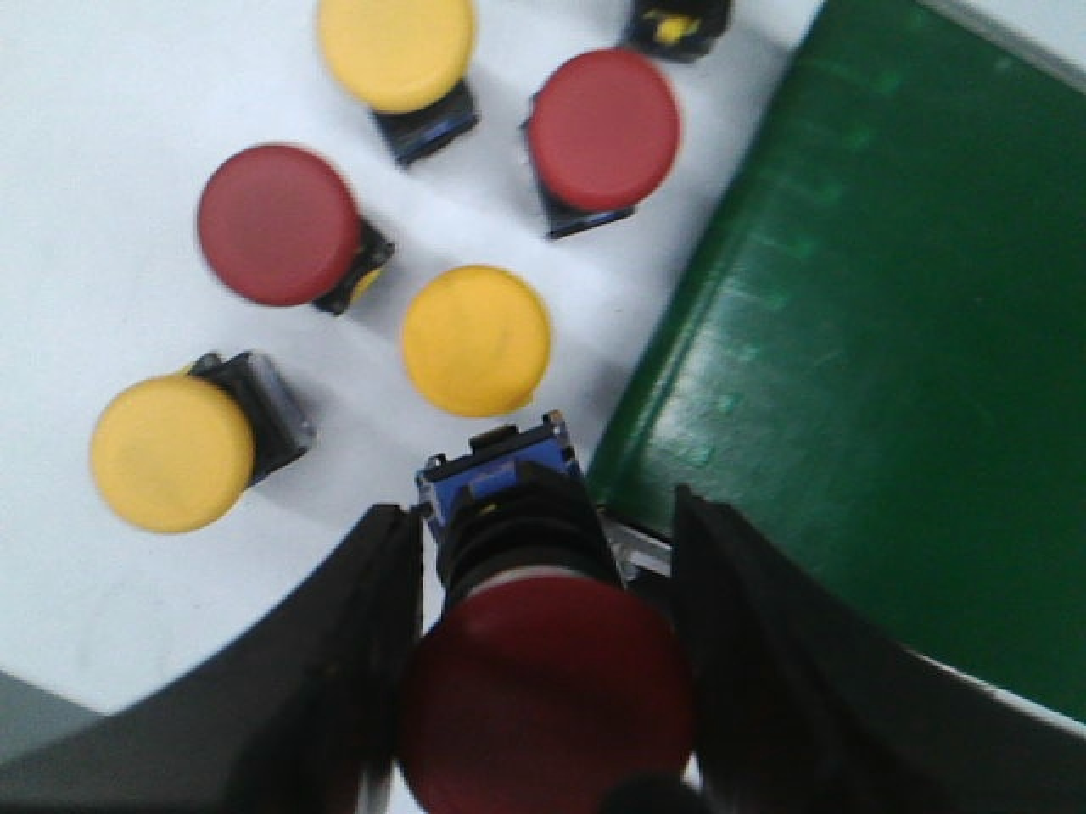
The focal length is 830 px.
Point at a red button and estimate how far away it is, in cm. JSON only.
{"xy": [277, 219], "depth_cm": 20.0}
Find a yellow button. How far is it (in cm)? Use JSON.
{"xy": [477, 331], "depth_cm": 20.8}
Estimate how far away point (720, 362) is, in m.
0.217
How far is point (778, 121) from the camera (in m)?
0.218
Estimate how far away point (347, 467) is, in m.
0.281
